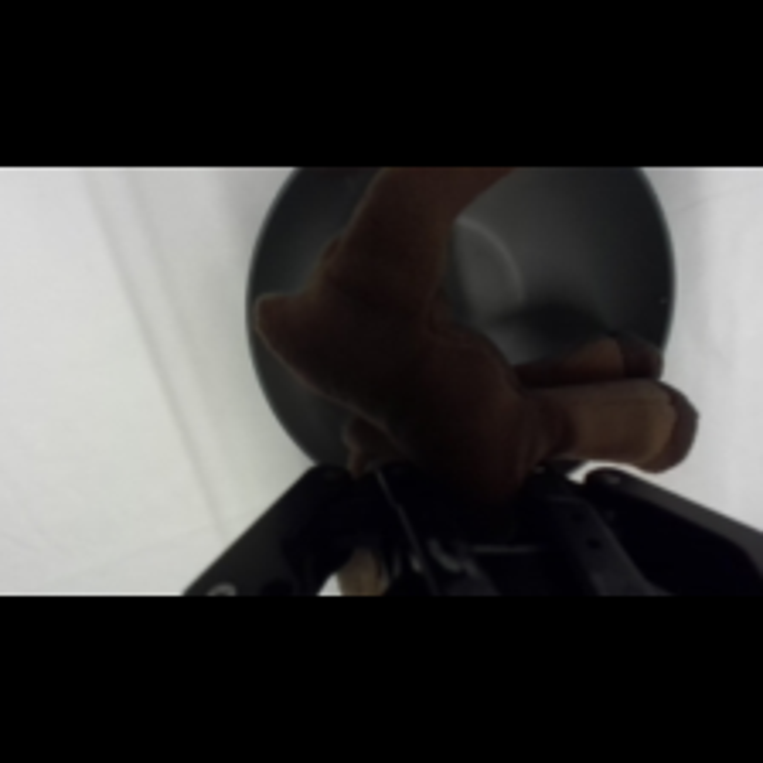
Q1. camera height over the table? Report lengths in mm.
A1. The camera is 229 mm above the table.

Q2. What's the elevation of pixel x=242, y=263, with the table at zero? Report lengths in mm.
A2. Pixel x=242, y=263 is 0 mm above the table.

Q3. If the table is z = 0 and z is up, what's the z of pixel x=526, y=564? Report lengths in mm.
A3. Measured up from the table, pixel x=526, y=564 is at 154 mm.

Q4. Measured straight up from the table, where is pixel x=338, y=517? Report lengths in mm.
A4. Relative to the table, the height of pixel x=338, y=517 is 138 mm.

